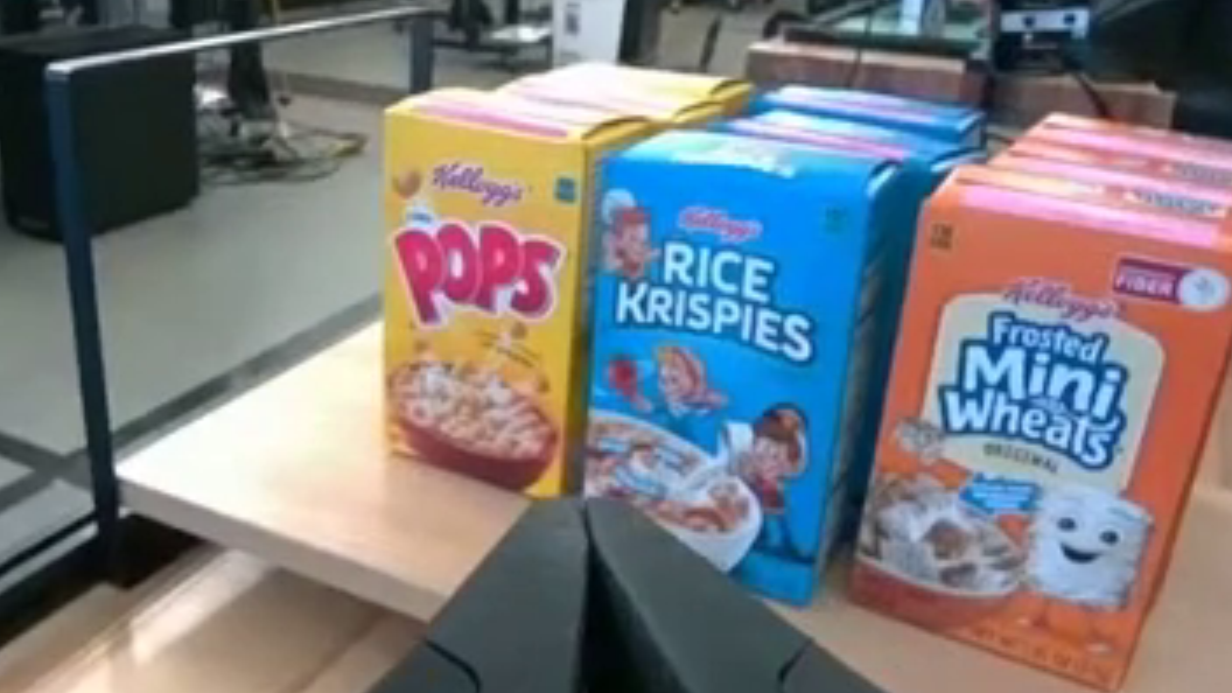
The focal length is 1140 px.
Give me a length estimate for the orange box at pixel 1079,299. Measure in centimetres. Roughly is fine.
approximately 12 centimetres

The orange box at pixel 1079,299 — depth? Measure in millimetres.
approximately 263 millimetres

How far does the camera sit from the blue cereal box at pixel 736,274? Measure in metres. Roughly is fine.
approximately 0.30 metres

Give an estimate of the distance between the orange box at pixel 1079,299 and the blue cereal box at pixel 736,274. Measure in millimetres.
approximately 81 millimetres

